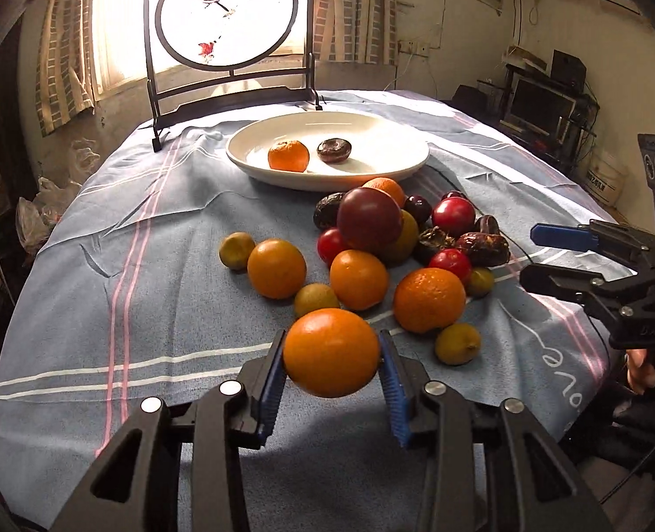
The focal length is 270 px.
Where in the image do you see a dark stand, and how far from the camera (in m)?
(230, 49), 0.394 m

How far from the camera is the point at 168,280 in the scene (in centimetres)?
18.4

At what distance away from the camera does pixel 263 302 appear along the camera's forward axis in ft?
0.572

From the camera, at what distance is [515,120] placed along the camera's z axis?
119.6 centimetres

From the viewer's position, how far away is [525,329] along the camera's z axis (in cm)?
14.5

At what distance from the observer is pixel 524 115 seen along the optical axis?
3.698ft

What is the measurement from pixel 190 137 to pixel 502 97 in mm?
1749

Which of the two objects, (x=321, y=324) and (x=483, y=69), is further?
(x=483, y=69)

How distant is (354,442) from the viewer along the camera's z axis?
9.6cm

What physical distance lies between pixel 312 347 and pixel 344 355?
0.012 metres

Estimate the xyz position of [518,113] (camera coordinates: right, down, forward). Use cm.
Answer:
(117.6, -95.9, 115.7)

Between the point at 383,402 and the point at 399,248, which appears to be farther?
the point at 399,248

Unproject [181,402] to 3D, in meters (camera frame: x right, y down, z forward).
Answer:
(-0.081, 0.075, 0.119)

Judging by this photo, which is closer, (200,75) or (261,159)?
(261,159)

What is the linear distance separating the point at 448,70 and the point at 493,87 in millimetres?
299

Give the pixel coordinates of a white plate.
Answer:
(391, 170)

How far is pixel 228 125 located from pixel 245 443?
55.5 centimetres

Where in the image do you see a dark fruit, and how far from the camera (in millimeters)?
(333, 150), 302 millimeters

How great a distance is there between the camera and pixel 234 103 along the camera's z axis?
0.479 meters

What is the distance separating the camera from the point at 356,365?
93 mm
